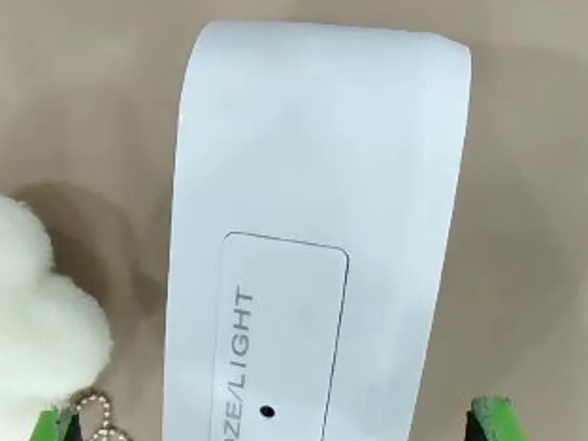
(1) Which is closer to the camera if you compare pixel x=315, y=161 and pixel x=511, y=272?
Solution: pixel x=315, y=161
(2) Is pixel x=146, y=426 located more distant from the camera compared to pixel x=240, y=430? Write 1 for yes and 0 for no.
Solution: 1
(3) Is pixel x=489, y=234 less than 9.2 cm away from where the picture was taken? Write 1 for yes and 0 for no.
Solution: 0
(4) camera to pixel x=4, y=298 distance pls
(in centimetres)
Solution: 16.2
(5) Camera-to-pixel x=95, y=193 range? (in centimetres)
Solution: 18.9
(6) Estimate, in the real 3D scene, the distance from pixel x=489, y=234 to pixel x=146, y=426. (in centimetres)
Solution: 12.0
